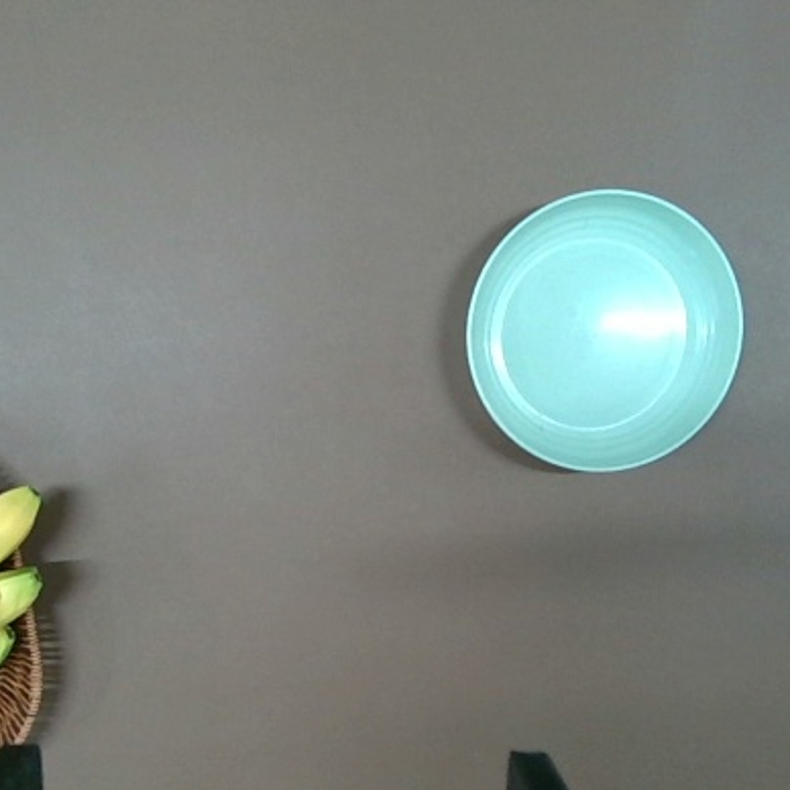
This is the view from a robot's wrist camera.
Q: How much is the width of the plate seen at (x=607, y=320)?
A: From the image, the width of the plate seen at (x=607, y=320) is estimated at 19.7 centimeters.
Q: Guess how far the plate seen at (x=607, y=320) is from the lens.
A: Seen from the camera, the plate seen at (x=607, y=320) lies at a depth of 58.0 centimeters.
